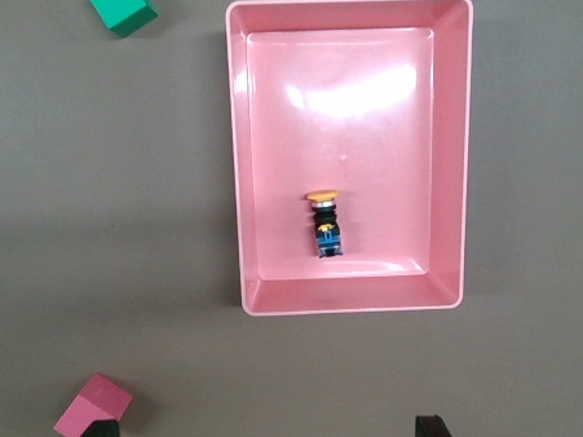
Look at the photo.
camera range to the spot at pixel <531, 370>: 0.657m
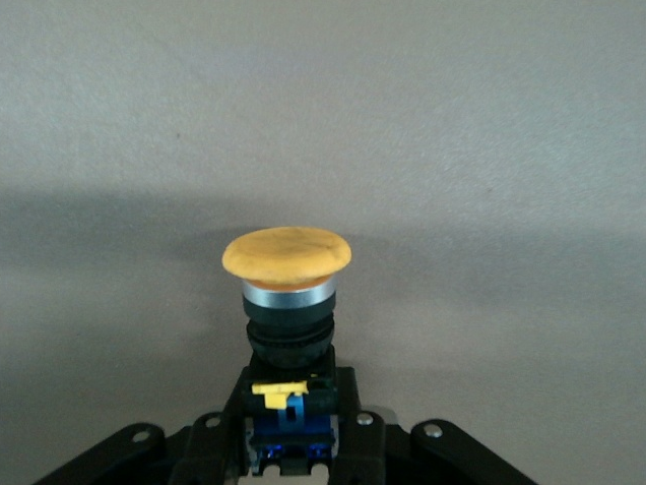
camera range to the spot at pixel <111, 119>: 0.155m
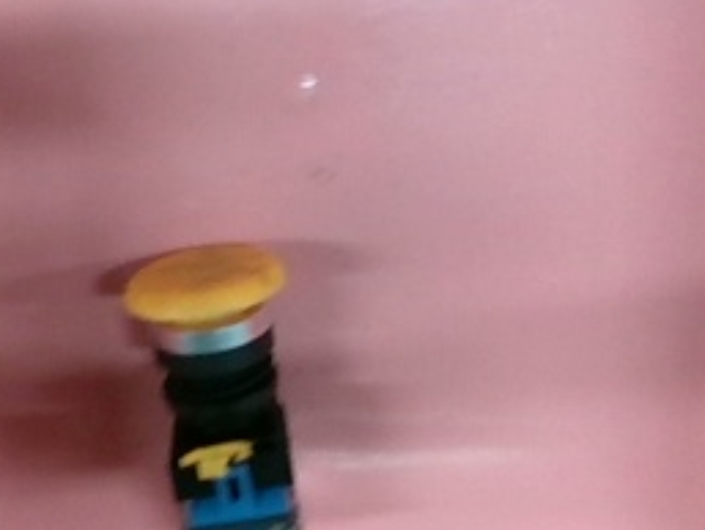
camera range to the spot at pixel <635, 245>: 0.282m
